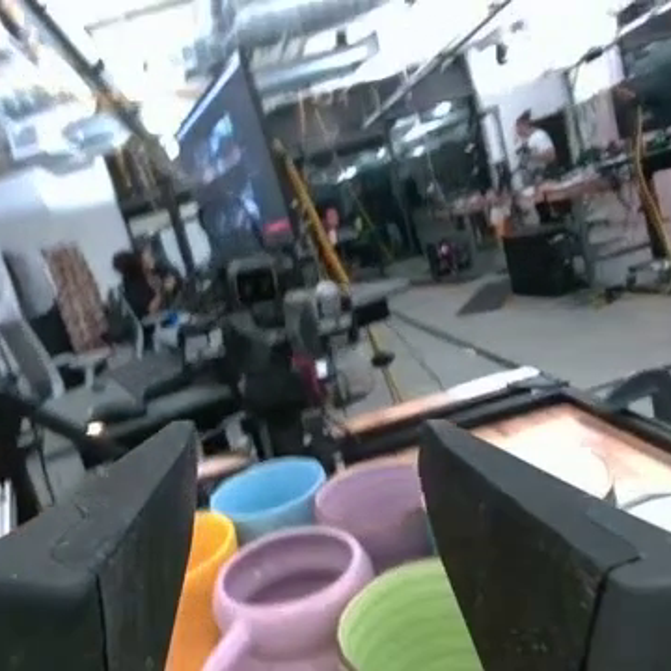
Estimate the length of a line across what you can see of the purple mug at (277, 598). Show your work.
True span ≈ 7.1 cm
Edges: (215, 598), (351, 598)
Span in the image = 351 − 215 = 136 px
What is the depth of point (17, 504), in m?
0.801
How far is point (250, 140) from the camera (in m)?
1.214
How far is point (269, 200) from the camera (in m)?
1.200
